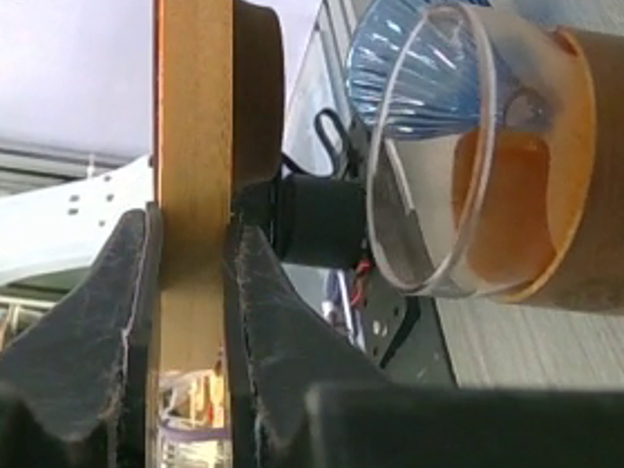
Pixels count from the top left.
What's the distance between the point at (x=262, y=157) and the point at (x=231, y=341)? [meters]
0.079 meters
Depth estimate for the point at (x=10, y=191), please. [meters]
0.914 meters
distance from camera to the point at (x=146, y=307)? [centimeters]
10.4 centimeters
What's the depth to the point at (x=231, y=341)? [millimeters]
100 millimeters
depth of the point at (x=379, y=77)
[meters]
0.436 meters
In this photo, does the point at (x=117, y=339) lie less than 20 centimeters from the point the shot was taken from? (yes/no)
yes
